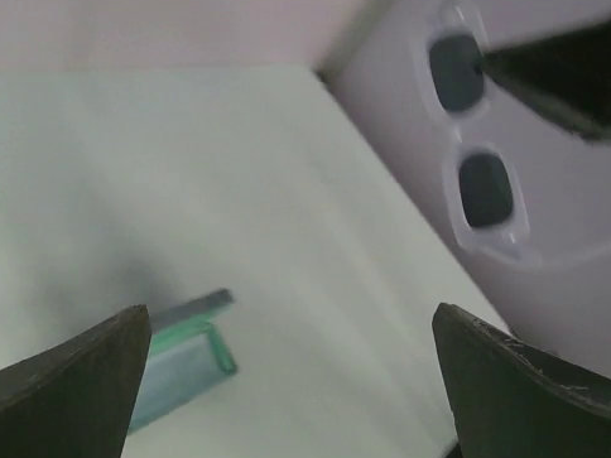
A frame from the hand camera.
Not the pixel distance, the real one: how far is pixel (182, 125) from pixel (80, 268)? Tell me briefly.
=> It's about 29.5 centimeters.
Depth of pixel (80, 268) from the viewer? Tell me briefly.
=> It's 52.1 centimeters away.
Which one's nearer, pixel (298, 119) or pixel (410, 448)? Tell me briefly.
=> Pixel (410, 448) sits closer.
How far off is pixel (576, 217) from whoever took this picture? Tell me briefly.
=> Approximately 83.0 centimeters.
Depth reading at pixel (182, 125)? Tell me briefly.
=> 73.4 centimeters from the camera.
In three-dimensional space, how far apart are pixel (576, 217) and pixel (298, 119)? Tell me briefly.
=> I get 50.5 centimeters.
